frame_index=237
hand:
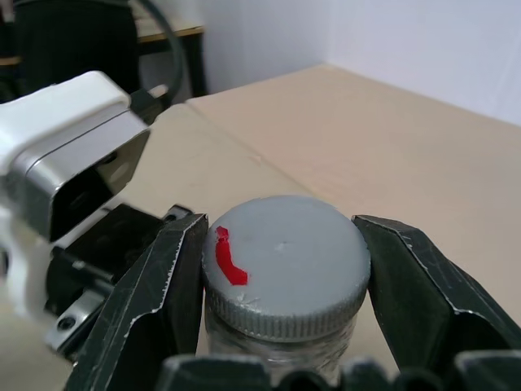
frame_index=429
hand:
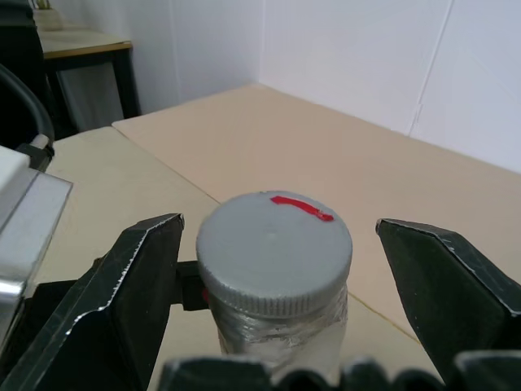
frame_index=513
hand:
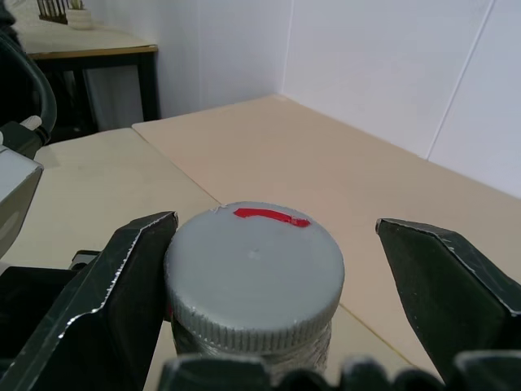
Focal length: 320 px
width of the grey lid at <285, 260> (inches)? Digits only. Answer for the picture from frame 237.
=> 1.7
